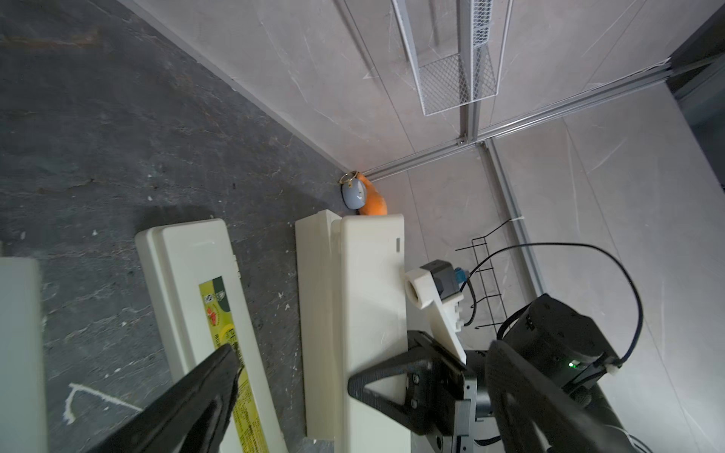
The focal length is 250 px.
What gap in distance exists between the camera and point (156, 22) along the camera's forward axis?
1.102 feet

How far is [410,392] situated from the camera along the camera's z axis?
0.232 meters

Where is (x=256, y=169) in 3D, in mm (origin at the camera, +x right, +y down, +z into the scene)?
(-183, -77, 442)

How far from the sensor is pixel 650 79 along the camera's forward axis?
704 millimetres

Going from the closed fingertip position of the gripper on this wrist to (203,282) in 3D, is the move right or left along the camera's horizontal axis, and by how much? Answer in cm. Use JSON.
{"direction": "left", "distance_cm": 16.8}

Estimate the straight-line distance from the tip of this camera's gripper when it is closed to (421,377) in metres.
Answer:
0.168

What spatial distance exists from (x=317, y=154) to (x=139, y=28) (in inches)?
16.29

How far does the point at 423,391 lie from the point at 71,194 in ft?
1.133

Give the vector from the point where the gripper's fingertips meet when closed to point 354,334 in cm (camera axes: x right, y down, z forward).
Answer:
(-0.7, 5.1, 13.8)

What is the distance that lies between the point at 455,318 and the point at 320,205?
1.445ft

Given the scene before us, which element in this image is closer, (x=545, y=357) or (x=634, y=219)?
(x=545, y=357)

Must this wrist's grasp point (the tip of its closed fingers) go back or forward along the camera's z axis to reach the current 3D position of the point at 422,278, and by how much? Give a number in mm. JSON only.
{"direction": "forward", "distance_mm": 142}

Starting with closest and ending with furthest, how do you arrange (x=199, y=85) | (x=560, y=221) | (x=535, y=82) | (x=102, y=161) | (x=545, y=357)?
1. (x=545, y=357)
2. (x=102, y=161)
3. (x=199, y=85)
4. (x=535, y=82)
5. (x=560, y=221)

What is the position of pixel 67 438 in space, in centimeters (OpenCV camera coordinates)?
(-21.1, 14.9, 18.1)

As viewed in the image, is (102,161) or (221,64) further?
(221,64)

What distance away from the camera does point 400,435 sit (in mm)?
240

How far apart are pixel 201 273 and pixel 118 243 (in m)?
0.074

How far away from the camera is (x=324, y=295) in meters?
0.434

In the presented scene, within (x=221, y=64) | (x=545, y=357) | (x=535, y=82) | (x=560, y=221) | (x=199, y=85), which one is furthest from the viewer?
(x=560, y=221)

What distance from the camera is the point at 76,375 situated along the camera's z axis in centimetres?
19.3

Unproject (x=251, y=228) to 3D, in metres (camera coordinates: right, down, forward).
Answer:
(-0.172, 0.017, 0.395)

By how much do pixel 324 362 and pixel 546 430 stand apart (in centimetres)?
39.8

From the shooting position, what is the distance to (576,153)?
0.768 meters

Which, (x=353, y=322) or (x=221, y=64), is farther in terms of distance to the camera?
(x=221, y=64)

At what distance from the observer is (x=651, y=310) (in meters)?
0.653

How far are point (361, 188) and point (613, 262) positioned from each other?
2.389 ft

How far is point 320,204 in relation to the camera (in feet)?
2.054
